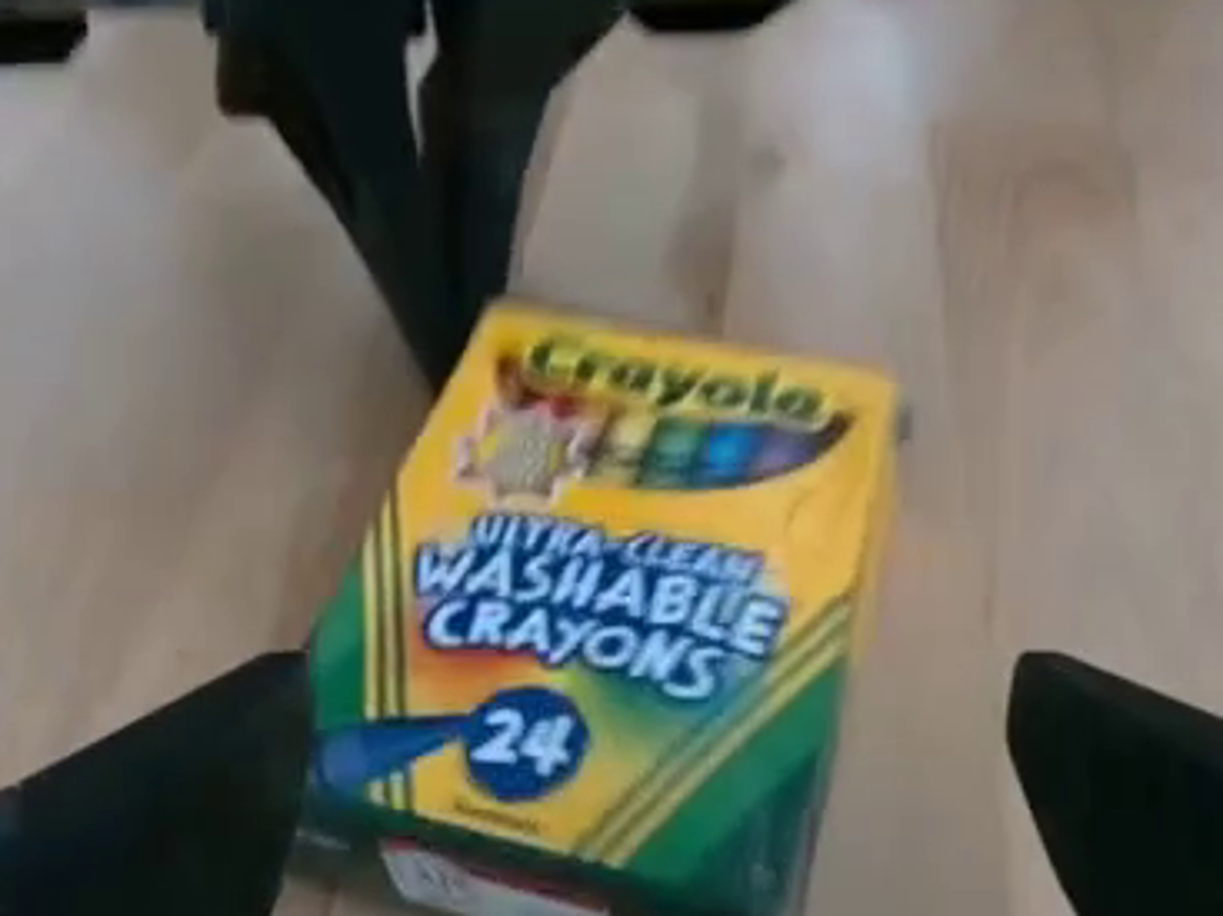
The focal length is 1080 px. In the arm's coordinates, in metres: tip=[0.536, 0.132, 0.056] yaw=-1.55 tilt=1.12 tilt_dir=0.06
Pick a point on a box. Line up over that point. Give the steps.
Box: pixel (604, 654)
Where the gripper would land: (660, 820)
Error right in the picture ~ -0.006 m
Error up in the picture ~ 0.024 m
Picture right, in the arm's axes = (cos(yaw), sin(yaw)) = (cos(-1.55), sin(-1.55)) = (0.021, -1.000)
Picture up, in the arm's axes = (-sin(yaw), cos(yaw)) = (1.000, 0.021)
Move = error right * picture right + error up * picture up = -0.006 * (0.021, -1.000) + 0.024 * (1.000, 0.021) = (0.024, 0.007) m
Target = tip + move = (0.536, 0.132) + (0.024, 0.007) = (0.560, 0.139) m
Distance to move = sqrt(0.024**2 + 0.007**2) = 0.025 m
Lined up before the move (within 0.02 m)? 0.025 >= 0.02, so no
